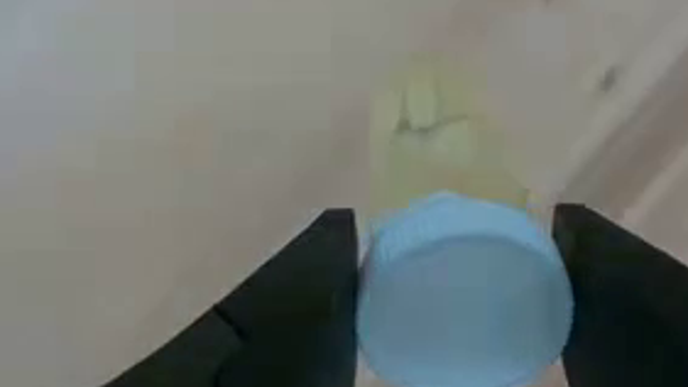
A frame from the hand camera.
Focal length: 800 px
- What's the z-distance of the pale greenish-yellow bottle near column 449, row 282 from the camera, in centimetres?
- 9.2 cm.
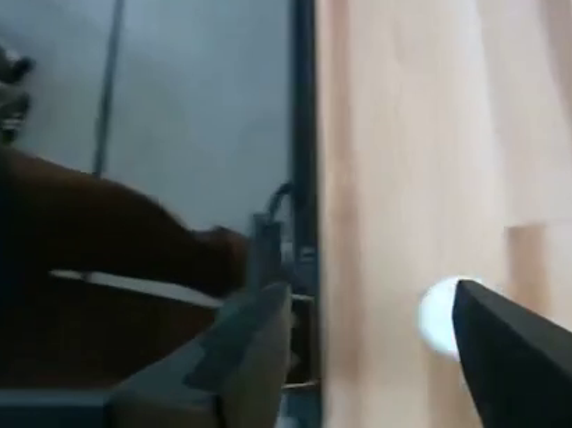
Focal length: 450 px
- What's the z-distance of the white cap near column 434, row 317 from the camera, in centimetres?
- 14.8 cm.
